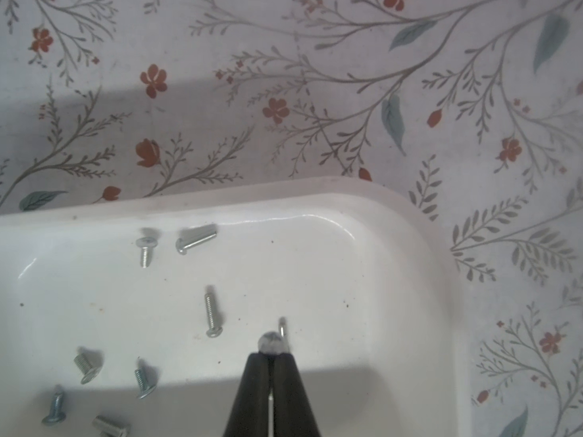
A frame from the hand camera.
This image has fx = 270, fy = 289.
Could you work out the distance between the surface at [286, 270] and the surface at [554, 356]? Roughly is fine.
18 centimeters

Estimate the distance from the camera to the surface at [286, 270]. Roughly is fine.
16 centimeters

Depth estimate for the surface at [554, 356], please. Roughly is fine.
18 centimeters

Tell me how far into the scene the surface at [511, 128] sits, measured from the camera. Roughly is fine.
17 centimeters

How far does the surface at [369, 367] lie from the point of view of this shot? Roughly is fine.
17 centimeters

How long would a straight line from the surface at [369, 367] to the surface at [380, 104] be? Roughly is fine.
15 centimeters

